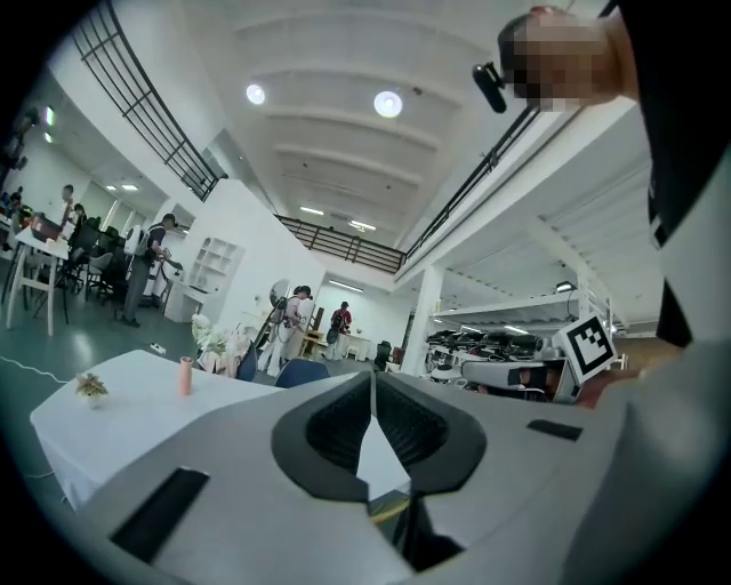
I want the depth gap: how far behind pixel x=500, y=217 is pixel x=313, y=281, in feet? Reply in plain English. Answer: Subtracting the depth of pixel x=500, y=217 from that of pixel x=313, y=281 gives 6.6 feet.
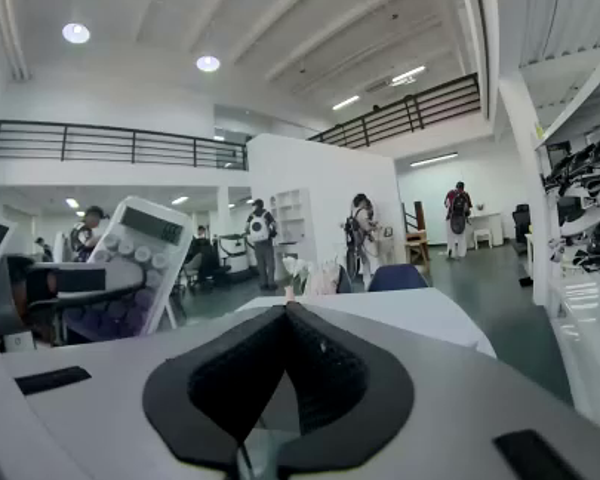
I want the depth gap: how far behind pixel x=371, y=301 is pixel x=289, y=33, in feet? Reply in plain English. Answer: Subtracting the depth of pixel x=371, y=301 from that of pixel x=289, y=33 gives 10.6 feet.
